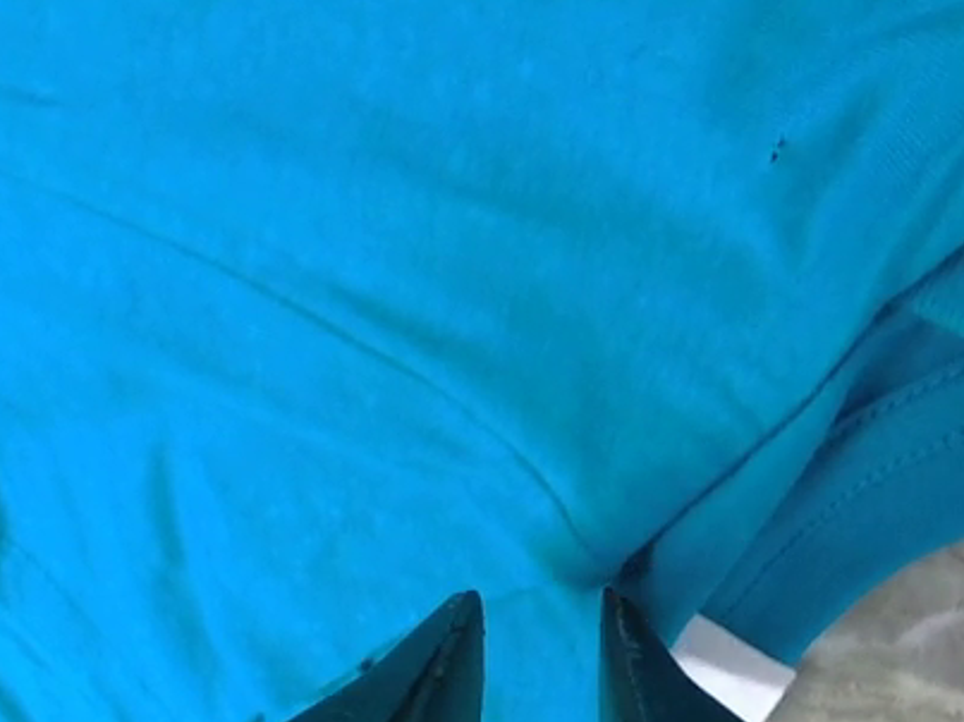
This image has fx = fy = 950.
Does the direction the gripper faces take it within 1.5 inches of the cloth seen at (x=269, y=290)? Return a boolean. False
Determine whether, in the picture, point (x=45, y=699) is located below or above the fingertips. Below
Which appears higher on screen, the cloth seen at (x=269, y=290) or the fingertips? The cloth seen at (x=269, y=290)
